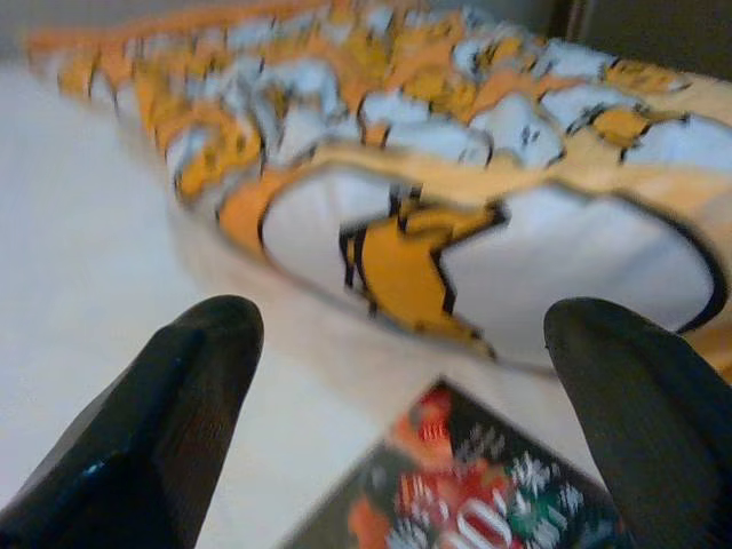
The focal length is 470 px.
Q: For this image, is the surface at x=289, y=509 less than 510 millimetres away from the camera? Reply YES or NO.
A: YES
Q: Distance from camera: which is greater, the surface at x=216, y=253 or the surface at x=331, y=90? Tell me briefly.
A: Probably the surface at x=331, y=90.
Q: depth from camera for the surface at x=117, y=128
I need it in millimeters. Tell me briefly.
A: About 641 millimetres.
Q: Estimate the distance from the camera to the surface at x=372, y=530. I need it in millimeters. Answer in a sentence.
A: It's 225 millimetres away.
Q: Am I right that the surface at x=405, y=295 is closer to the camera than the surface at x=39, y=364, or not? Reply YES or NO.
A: YES
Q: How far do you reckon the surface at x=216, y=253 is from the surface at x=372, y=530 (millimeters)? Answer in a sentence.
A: That's roughly 280 millimetres.
